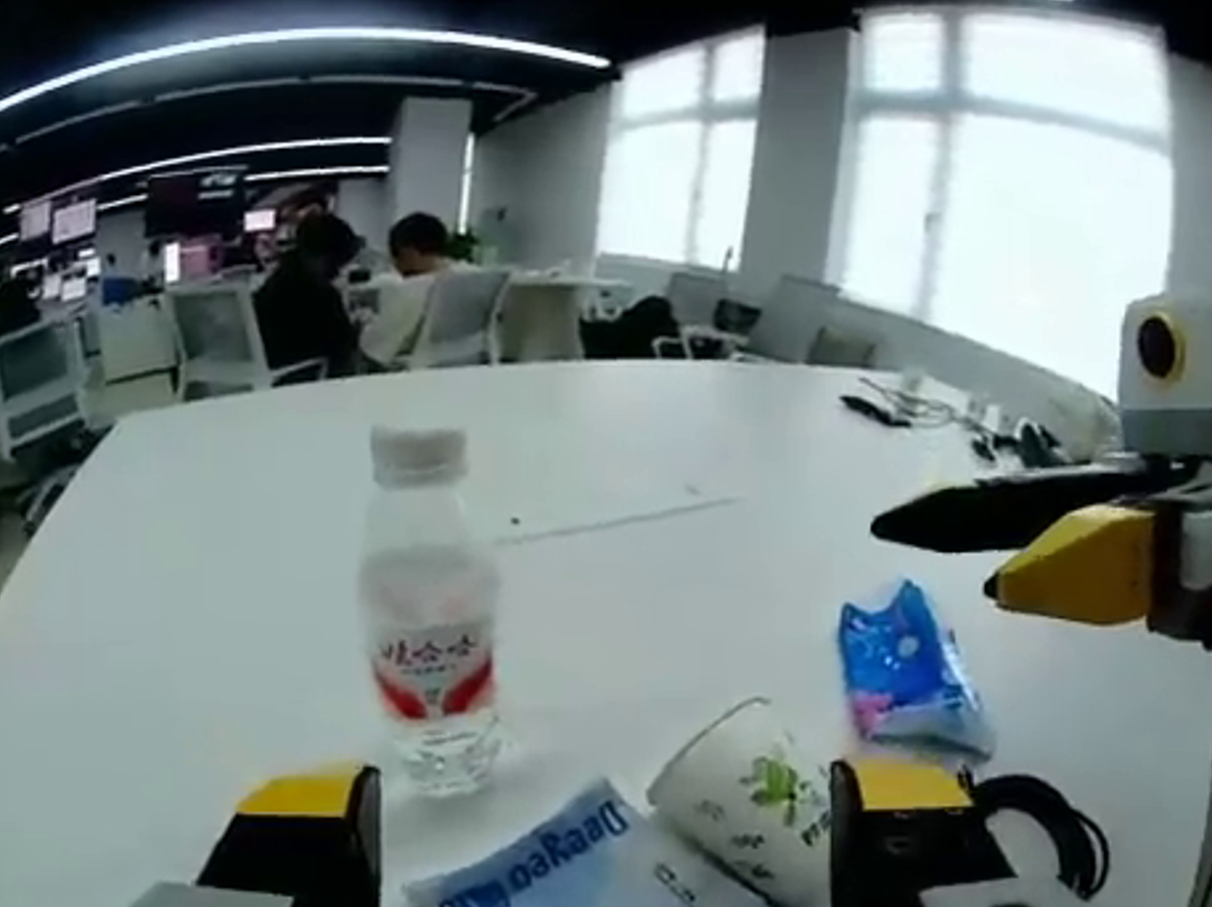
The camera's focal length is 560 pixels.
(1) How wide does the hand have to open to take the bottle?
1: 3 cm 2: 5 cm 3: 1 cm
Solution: 2
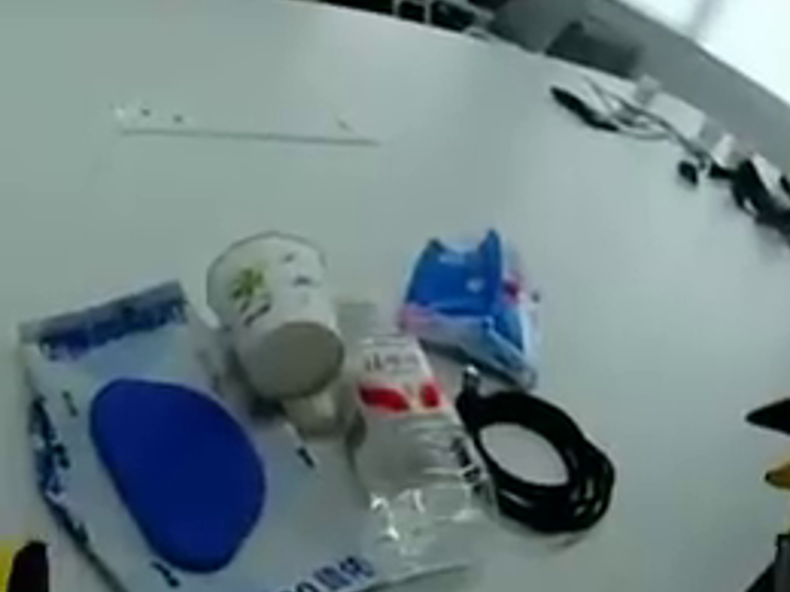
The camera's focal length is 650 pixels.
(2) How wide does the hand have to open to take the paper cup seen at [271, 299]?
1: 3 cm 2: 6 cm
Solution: 2
